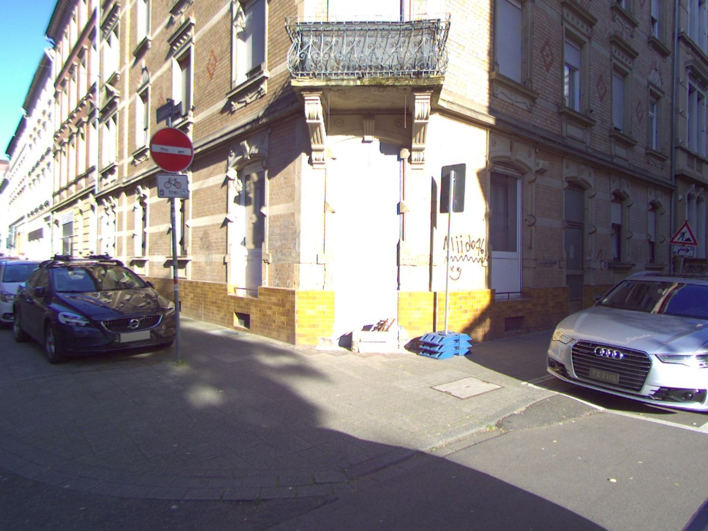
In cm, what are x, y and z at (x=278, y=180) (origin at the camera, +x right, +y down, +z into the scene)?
(-139, -151, 859)

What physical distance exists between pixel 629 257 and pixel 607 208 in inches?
82.7

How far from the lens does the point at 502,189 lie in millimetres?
10199

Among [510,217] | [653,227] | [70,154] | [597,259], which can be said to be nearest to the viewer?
[510,217]

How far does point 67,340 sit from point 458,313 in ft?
19.7

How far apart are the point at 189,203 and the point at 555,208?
348 inches

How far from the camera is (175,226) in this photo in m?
13.0

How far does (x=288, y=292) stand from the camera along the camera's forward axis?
8.21 metres

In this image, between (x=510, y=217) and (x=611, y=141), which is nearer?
(x=510, y=217)

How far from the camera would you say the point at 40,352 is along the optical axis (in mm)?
7537

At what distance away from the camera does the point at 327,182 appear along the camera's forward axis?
8001mm

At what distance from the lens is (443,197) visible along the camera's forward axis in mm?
7631

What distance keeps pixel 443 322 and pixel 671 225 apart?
12.1 metres

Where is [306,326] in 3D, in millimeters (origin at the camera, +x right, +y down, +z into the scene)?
(-801, 985, 7946)

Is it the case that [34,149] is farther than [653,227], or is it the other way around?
[34,149]

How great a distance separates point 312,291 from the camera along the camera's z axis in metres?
7.95

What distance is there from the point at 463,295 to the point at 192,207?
289 inches

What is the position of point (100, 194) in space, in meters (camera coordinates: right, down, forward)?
(-10.38, -2.78, 19.06)

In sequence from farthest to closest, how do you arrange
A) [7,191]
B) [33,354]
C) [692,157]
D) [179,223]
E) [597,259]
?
[7,191] > [692,157] > [179,223] > [597,259] > [33,354]

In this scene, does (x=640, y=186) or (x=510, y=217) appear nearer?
(x=510, y=217)

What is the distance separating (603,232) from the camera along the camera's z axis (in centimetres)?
1218

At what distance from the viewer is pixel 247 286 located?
380 inches

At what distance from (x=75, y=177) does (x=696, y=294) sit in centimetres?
2557
